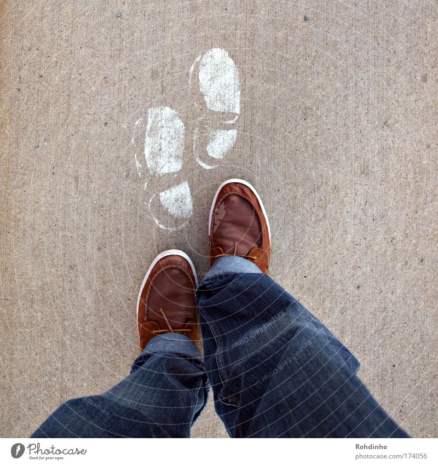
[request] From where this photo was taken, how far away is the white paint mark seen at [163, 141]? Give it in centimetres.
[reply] 83.8 centimetres
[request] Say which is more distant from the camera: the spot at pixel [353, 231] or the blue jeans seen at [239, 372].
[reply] the spot at pixel [353, 231]
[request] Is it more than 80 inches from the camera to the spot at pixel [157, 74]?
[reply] no
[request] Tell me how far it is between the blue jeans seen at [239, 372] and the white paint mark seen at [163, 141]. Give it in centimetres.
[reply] 39.1 centimetres
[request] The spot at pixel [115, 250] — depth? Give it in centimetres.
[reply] 84.1 centimetres
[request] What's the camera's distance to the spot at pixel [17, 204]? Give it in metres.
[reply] 0.842 metres
